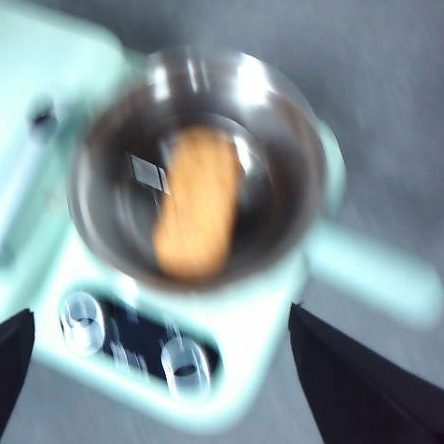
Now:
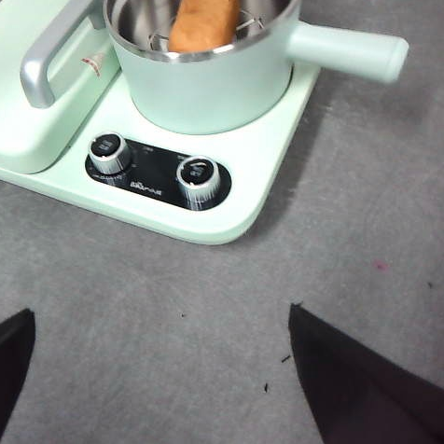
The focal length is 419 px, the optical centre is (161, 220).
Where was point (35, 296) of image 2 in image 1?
[21, 426]
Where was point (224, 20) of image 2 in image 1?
[222, 227]
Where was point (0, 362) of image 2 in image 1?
on the gripper
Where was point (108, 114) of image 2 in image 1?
[80, 248]
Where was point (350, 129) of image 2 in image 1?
hidden
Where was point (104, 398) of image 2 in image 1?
out of view
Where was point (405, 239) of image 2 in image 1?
hidden
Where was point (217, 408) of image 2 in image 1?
out of view
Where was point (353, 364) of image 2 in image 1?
on the gripper
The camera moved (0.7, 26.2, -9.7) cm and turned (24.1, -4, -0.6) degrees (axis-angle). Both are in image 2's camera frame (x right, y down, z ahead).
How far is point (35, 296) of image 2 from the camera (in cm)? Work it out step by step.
Same point in image 1: (21, 426)
Lens distortion: small
Without the rotation = (21, 426) rotated by (-24.1, 4, 0.6) degrees = (1, 711)
Disparity in y = 711 - 296 = 415 px
Pixels from centre = 711 - 220 = 491 px
Depth = (focal length × move down - pixels from centre × move ahead) / disparity = (419 × 26.2 - 491 × (-9.7)) / 415 = (10977.8 - (-4762.7)) / 415 = 15740.5 / 415 = 37.9 cm
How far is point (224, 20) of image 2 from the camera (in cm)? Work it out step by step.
Same point in image 1: (222, 227)
Lens distortion: small
Without the rotation = (222, 227) rotated by (-24.1, 4, 0.6) degrees = (260, 418)
Disparity in y = 418 - 20 = 398 px
Pixels from centre = 418 - 220 = 198 px
Depth = (focal length × move down - pixels from centre × move ahead) / disparity = (419 × 26.2 - 198 × (-9.7)) / 398 = (10977.8 - (-1920.6)) / 398 = 12898.4 / 398 = 32.4 cm
